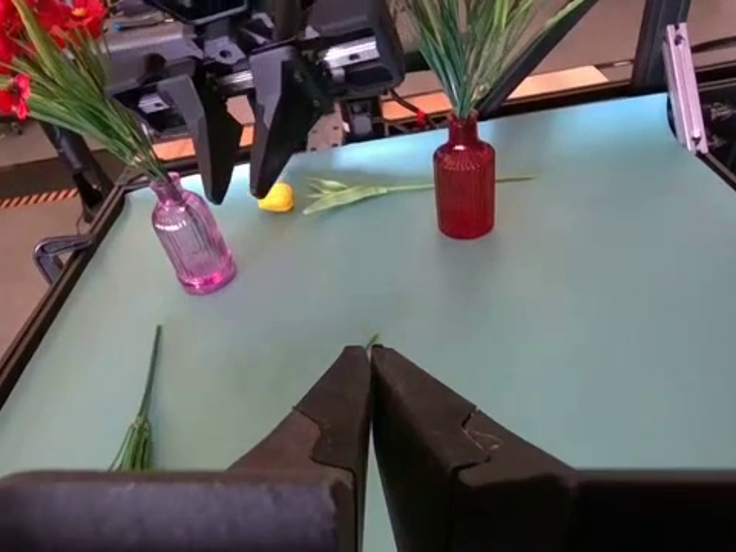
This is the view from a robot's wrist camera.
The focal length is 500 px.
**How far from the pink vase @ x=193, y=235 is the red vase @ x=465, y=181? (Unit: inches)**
10.7 inches

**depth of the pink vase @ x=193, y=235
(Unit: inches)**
19.1 inches

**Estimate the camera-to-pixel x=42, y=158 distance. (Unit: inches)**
118.6 inches

